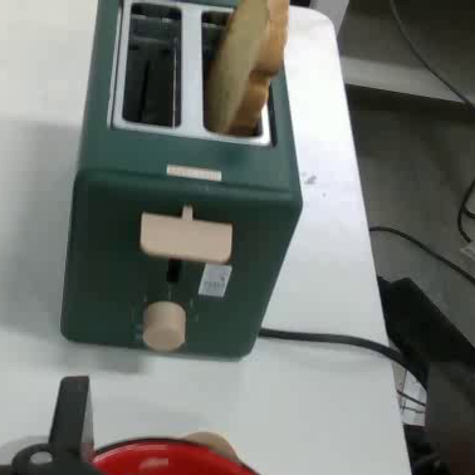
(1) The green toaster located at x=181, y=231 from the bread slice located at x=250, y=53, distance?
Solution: 123 mm
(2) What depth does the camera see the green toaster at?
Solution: 406 mm
